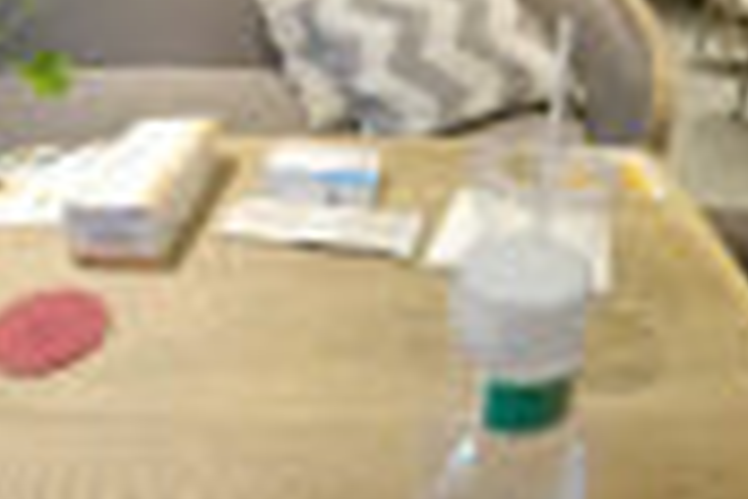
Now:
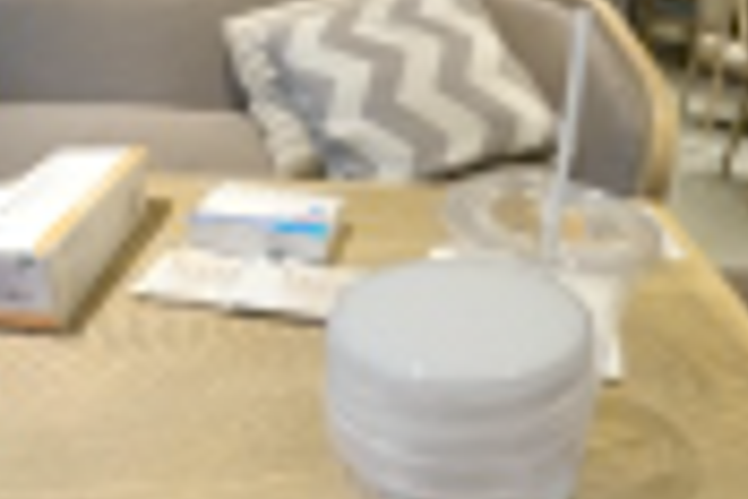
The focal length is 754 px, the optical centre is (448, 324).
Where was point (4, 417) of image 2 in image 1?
[124, 333]
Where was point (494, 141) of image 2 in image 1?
[511, 93]
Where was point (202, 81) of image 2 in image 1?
[236, 42]
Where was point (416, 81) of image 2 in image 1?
[439, 40]
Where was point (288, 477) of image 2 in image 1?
[353, 365]
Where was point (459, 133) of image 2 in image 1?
[480, 87]
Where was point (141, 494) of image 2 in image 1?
[244, 380]
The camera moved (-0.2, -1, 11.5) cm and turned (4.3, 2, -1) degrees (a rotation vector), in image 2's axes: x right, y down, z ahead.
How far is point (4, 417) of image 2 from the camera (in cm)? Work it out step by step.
In image 1: (124, 333)
Lens distortion: too large to triangulate
Depth ≈ 31.3 cm
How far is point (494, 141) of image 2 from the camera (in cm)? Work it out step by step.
In image 1: (511, 93)
Lens distortion: too large to triangulate
Depth ≈ 118.8 cm
